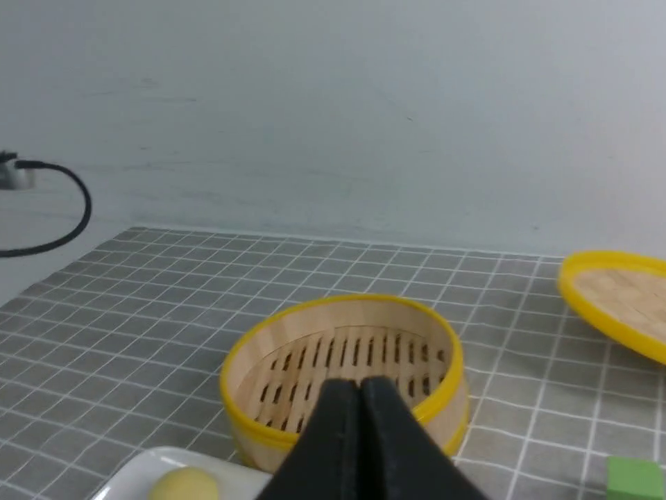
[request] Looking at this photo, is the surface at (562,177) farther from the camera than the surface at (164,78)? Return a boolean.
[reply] False
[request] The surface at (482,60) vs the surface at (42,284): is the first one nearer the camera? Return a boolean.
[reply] True
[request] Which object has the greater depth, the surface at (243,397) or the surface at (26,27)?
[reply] The surface at (26,27) is the farther one.
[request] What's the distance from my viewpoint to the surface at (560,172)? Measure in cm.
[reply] Its depth is about 79.6 centimeters.
